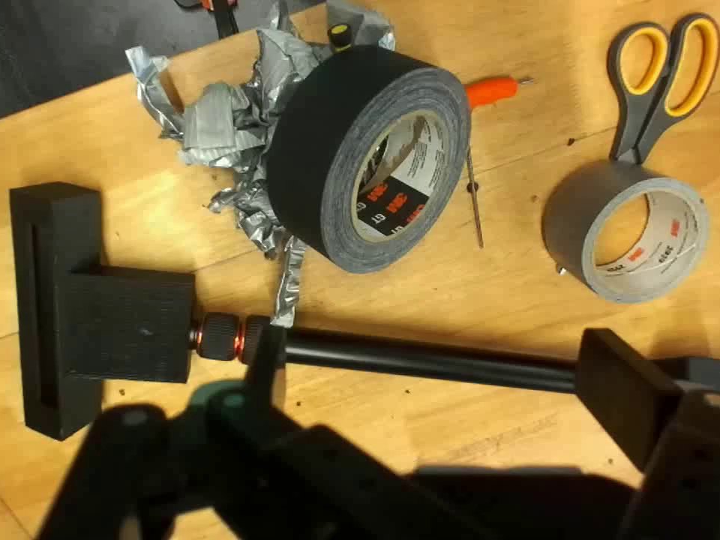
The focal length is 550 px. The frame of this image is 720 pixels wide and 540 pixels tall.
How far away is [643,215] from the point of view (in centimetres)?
44.2

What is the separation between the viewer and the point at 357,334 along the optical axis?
41.5 centimetres

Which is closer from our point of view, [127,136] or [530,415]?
[127,136]

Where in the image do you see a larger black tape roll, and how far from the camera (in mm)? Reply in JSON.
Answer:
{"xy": [330, 143], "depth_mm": 276}

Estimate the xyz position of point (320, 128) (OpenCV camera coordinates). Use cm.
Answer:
(-2.0, -7.2, 28.1)

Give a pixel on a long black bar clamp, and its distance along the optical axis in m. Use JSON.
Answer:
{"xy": [419, 358], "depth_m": 0.412}

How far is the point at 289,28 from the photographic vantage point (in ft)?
1.105

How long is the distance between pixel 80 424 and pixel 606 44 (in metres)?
0.470

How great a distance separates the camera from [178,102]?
14.28 inches

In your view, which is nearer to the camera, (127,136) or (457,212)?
(127,136)

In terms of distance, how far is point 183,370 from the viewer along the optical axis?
0.390 meters

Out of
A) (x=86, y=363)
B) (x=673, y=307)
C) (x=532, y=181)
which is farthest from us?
(x=673, y=307)

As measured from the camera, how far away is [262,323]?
0.388 meters

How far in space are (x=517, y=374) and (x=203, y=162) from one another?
0.913 feet

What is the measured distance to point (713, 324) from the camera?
48.9 cm

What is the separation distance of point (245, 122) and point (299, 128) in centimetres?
5.1

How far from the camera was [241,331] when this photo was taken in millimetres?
384

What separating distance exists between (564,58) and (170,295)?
318 millimetres

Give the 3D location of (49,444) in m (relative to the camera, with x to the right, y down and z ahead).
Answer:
(-0.258, 0.145, 0.443)
